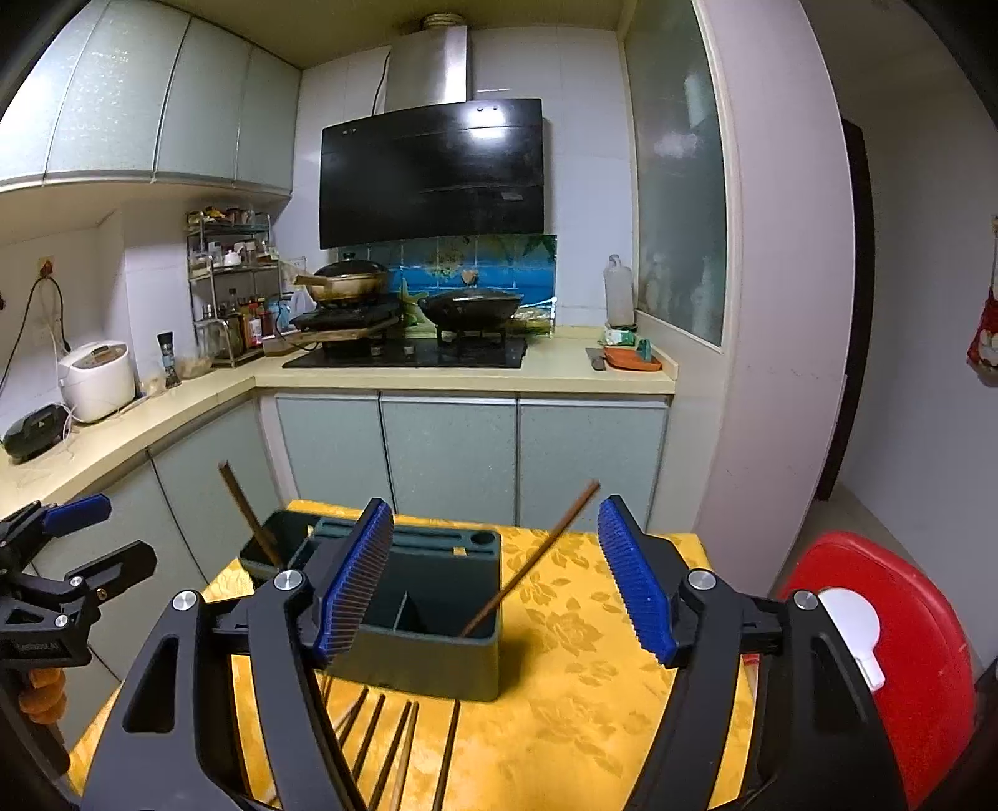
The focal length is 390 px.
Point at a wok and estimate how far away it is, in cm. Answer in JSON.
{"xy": [476, 308], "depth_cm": 103.9}
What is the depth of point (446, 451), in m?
1.013
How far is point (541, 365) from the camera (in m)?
1.019
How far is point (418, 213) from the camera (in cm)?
120.3
